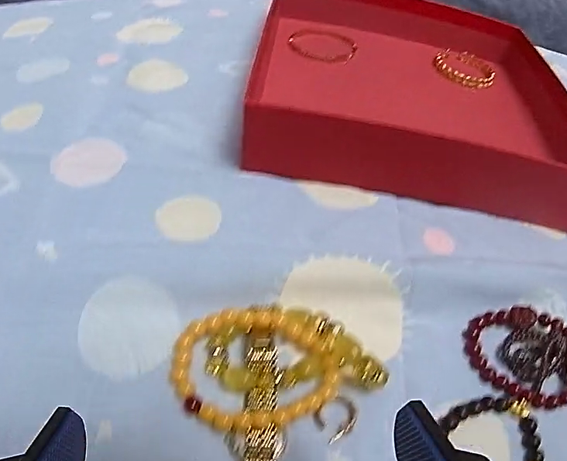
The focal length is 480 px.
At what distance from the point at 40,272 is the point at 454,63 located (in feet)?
1.297

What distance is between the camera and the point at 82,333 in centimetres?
19.5

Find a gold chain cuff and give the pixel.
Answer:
(466,70)

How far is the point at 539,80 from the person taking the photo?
36.9 centimetres

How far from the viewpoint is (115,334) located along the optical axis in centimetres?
19.8

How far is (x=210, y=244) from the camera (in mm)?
239

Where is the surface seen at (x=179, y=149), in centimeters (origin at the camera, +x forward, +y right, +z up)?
(28.7, -6.3, 5.1)

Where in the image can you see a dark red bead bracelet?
(530,357)

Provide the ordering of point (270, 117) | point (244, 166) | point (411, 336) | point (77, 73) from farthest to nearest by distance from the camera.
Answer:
point (77, 73)
point (244, 166)
point (270, 117)
point (411, 336)

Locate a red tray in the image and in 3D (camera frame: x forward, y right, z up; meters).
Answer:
[422, 163], at (0.258, 0.078, 0.038)

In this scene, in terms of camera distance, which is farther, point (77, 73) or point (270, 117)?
point (77, 73)

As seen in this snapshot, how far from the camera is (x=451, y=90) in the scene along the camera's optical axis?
1.254 feet

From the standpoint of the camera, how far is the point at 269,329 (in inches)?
7.98

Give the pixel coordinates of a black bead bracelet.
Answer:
(492, 423)

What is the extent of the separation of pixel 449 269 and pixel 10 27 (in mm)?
468

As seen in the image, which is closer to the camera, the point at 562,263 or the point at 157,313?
the point at 157,313

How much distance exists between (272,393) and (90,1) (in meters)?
0.464

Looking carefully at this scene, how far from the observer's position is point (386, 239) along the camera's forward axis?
256mm

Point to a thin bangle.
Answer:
[321,45]

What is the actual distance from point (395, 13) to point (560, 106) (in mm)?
179

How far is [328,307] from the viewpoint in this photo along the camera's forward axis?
220 mm

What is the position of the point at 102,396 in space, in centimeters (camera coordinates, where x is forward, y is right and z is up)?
(17.8, -7.4, -6.8)
